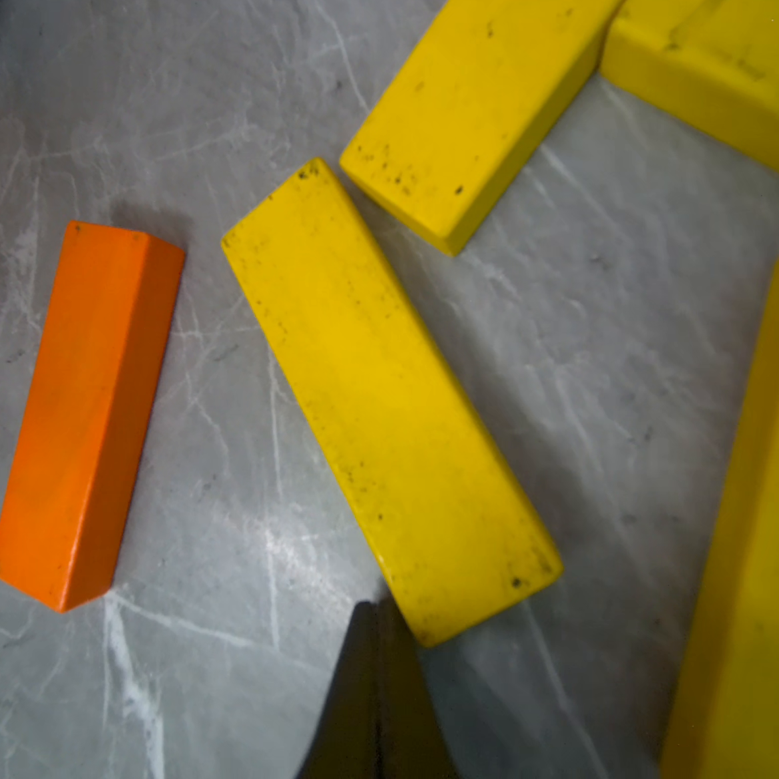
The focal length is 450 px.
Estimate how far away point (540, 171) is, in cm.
9.7
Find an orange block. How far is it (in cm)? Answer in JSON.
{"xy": [91, 397], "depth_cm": 11.3}
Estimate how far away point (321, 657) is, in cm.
10.3
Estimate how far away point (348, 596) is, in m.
0.102
